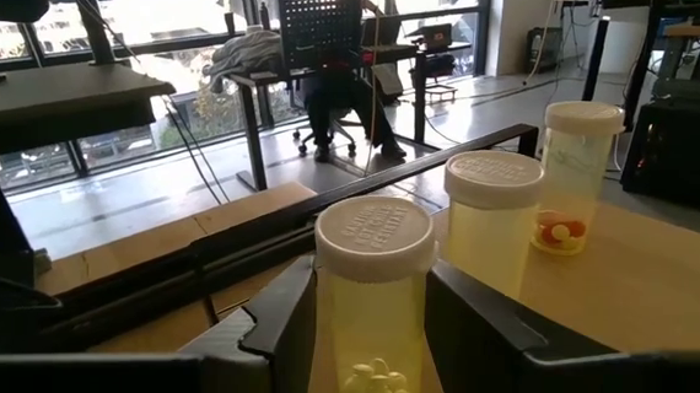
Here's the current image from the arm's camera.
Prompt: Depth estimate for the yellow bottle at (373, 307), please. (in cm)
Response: 9 cm.

